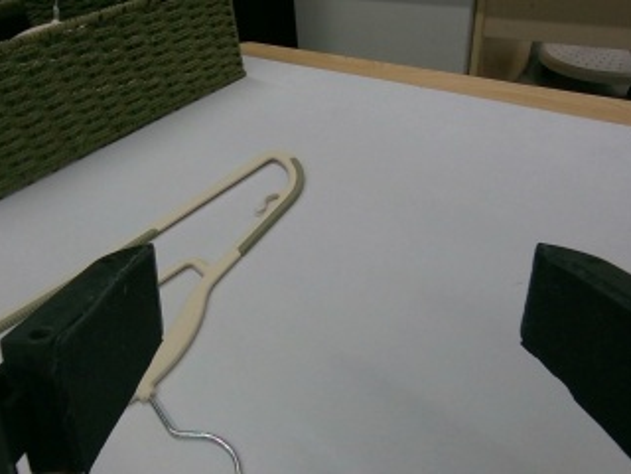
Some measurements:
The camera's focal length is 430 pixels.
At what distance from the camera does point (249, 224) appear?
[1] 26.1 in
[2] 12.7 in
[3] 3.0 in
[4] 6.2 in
2
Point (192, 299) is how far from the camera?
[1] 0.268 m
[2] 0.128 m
1
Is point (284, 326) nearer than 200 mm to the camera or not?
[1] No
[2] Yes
1
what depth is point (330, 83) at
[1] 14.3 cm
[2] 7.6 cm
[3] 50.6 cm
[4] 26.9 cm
3
